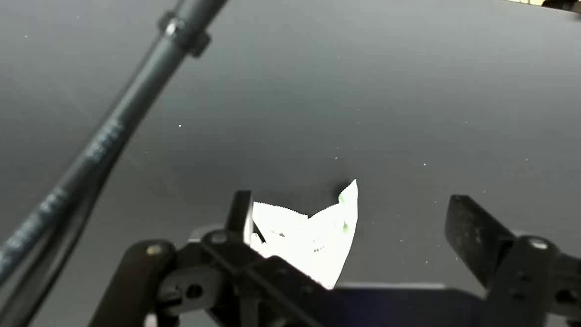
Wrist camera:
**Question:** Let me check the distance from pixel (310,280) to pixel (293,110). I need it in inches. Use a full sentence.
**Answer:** Pixel (293,110) lies at a distance from pixel (310,280) of about 14.5 inches.

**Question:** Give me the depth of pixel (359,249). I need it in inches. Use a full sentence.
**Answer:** Seen from the camera, pixel (359,249) lies at a depth of 20.3 inches.

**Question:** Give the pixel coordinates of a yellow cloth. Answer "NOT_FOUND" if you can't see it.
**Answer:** NOT_FOUND

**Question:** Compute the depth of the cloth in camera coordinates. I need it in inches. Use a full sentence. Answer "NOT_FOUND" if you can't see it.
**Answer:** The cloth is at a depth of 19.3 inches.

